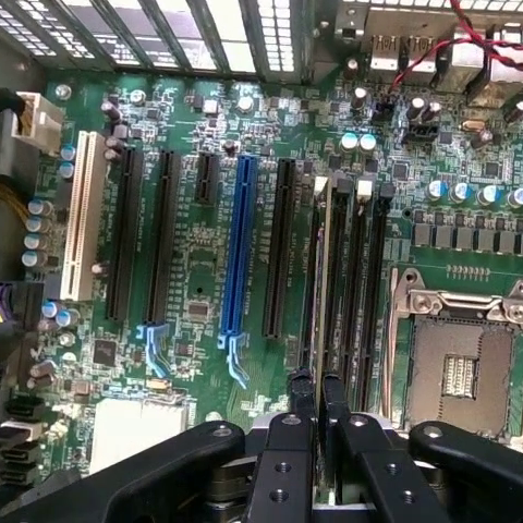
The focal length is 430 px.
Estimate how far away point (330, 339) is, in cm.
21.6
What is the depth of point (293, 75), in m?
0.216
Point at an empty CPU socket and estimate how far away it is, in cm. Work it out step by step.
Location: (466, 360)
Endpoints: (412, 372), (508, 381)
Span in pixels = √((508 - 412)² + (381 - 372)²) = 96 px
Actual span ≈ 4.7 cm
Distance from the camera = focal length × actual span / span in pixels = 430 × 4.7 / 96 = 21.1 cm
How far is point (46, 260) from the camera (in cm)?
22.7
